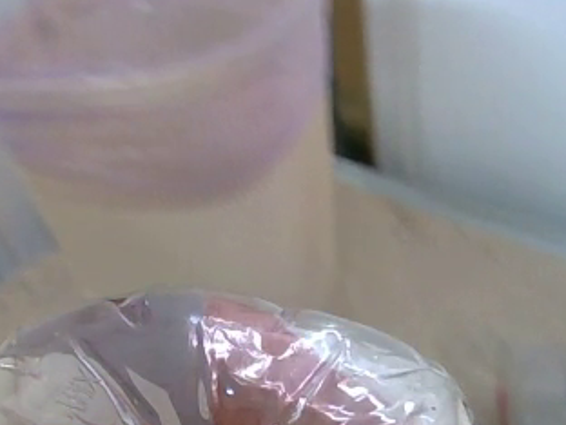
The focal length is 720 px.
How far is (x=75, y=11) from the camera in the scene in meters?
0.63

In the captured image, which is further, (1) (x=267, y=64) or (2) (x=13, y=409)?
(1) (x=267, y=64)

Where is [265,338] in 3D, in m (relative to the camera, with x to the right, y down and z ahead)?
(-0.002, 0.014, 0.081)

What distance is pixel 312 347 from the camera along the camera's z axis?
7.8 cm

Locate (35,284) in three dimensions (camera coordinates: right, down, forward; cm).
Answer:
(-27.9, 8.0, 77.9)

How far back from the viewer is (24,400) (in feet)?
0.21

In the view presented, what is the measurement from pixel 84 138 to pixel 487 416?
14.24 inches

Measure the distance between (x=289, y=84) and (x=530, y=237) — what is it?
344 millimetres

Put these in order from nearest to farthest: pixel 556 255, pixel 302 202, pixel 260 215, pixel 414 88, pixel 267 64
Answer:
pixel 267 64 → pixel 260 215 → pixel 302 202 → pixel 556 255 → pixel 414 88

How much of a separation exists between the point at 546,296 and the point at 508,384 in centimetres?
10.7

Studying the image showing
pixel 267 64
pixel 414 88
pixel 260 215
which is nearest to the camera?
pixel 267 64

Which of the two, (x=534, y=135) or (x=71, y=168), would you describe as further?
(x=534, y=135)

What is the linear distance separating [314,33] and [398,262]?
0.930ft

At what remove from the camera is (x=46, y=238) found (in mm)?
898

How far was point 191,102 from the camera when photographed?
0.43 m

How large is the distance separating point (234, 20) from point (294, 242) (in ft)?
0.71

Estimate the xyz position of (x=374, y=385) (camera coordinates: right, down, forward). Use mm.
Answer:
(9, 17, 71)

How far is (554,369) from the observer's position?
0.58m

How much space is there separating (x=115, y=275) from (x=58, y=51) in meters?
0.20

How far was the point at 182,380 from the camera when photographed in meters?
0.08

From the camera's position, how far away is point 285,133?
1.647 feet

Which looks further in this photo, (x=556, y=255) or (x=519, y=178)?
(x=519, y=178)

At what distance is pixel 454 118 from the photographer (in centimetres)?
82.4
